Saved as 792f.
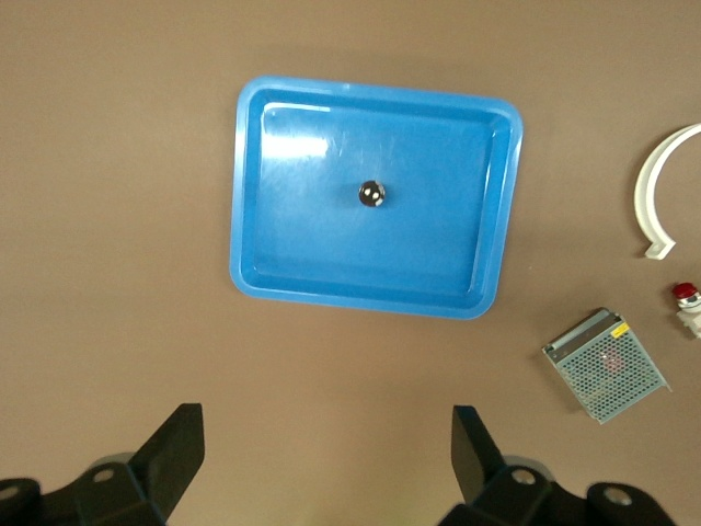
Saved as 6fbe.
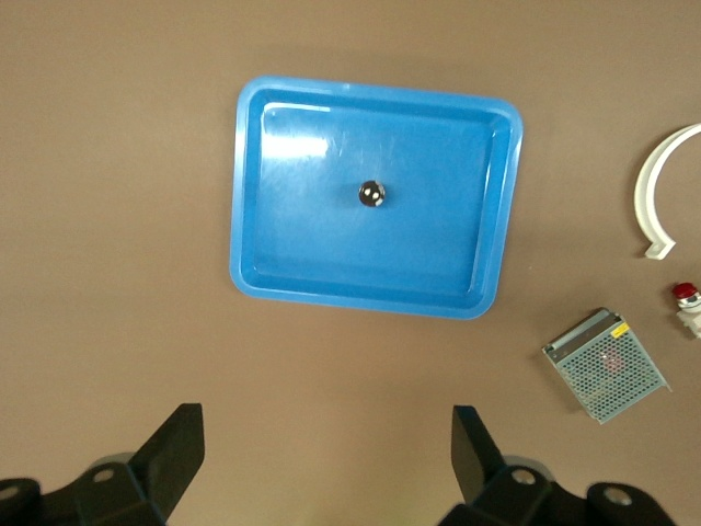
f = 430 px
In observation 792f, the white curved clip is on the right.
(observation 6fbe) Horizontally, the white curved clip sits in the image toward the right.
